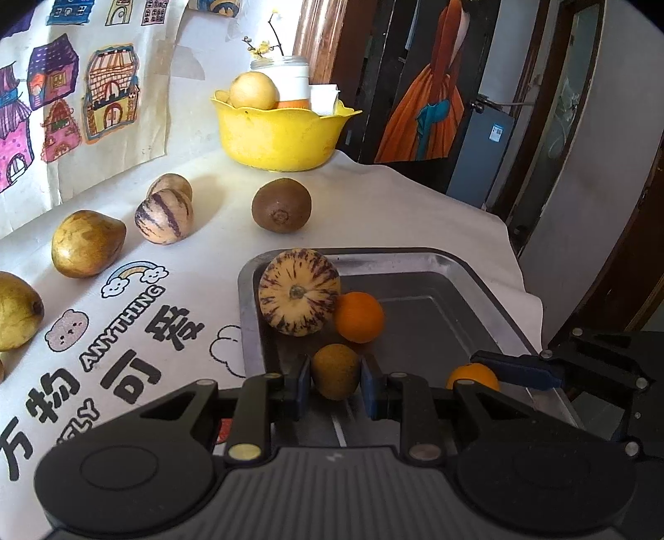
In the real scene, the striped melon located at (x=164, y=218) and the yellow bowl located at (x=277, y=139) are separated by nineteen centimetres, point to point.
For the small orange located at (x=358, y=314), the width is three centimetres.
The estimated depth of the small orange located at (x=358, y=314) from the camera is eighteen centimetres.
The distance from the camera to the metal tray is twenty-three centimetres.
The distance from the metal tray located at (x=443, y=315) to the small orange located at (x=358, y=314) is nine centimetres.
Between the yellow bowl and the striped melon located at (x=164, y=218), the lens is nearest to the striped melon.
